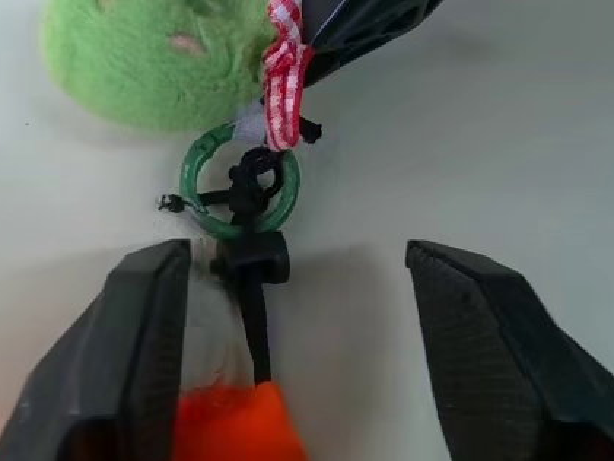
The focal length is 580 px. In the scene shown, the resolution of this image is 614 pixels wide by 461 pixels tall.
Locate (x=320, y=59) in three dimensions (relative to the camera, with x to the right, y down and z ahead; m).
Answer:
(0.002, -0.031, 0.103)

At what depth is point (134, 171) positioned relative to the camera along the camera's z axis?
0.111 meters

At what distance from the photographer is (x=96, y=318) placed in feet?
0.238

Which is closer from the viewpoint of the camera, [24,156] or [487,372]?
[487,372]

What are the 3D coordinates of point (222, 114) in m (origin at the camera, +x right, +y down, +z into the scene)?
(-0.015, -0.020, 0.101)

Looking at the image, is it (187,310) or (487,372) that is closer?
(487,372)

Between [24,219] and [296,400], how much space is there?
59mm

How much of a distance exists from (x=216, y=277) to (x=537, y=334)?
0.057m

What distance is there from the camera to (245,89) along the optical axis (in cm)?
9.8

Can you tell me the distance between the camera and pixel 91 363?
0.214 ft

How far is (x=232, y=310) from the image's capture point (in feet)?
0.350

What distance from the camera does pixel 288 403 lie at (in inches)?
3.96

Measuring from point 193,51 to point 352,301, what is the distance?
0.055m

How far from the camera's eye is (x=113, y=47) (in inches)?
3.57

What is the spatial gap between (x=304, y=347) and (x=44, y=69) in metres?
0.075

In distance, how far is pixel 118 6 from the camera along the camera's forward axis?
0.295 feet
